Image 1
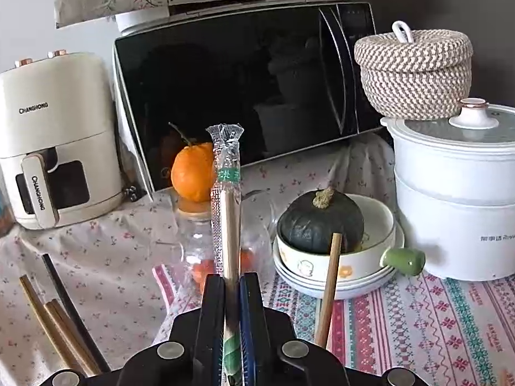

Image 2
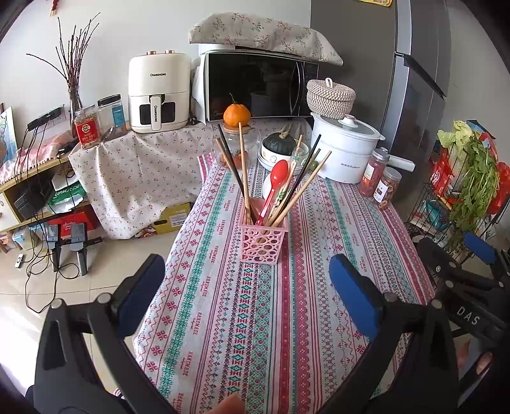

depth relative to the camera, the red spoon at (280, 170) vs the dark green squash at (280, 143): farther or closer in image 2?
Closer.

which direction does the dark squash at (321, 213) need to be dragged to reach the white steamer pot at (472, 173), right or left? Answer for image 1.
Right.

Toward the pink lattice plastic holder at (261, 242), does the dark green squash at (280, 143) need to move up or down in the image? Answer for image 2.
Down.

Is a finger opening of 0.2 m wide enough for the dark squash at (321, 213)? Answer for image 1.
Yep.

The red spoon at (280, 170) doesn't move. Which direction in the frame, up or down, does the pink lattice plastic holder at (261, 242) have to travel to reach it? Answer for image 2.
Up.

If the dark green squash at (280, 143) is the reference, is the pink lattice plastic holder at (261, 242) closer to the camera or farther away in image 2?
Closer.

